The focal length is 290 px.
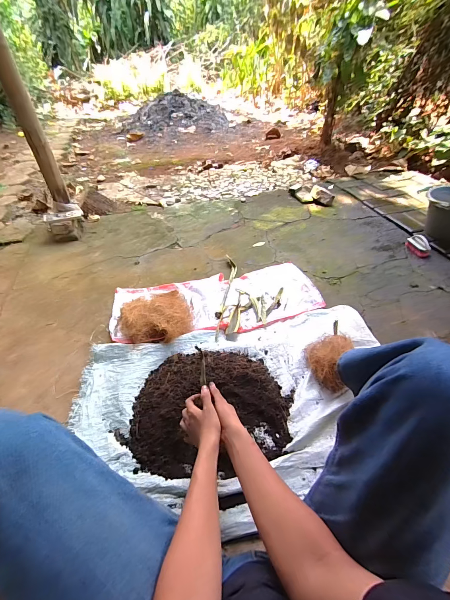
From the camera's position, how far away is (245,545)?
556 millimetres

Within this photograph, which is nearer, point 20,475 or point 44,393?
point 20,475

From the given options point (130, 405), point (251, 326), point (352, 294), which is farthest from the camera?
point (352, 294)

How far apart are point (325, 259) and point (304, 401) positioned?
2.618ft

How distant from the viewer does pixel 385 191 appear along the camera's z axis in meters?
2.03

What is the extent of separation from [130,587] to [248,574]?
15.6 cm

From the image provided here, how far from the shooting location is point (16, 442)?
1.016 ft

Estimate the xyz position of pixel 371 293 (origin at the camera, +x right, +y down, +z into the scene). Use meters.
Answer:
(0.595, -0.025, 1.173)

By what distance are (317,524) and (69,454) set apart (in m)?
0.33

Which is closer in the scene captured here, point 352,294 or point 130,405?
point 130,405

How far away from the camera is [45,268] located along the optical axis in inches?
52.75

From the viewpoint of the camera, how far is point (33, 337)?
100.4cm

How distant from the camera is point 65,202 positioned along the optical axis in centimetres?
155.5

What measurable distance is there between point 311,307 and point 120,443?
2.504 ft

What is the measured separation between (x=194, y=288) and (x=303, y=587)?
94.4 cm

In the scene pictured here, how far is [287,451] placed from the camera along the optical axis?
2.259 feet

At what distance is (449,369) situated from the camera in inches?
11.91

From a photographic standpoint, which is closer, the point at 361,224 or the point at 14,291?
the point at 14,291

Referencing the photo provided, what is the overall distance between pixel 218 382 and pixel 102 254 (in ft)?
3.25

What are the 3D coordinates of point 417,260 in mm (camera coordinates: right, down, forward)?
(922, -187, 1376)

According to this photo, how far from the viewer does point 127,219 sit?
1.73 metres

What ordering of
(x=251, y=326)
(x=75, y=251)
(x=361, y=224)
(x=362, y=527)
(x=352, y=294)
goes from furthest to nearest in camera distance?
(x=361, y=224) → (x=75, y=251) → (x=352, y=294) → (x=251, y=326) → (x=362, y=527)

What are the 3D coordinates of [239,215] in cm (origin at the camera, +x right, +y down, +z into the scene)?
(8.7, -52.1, 177.7)
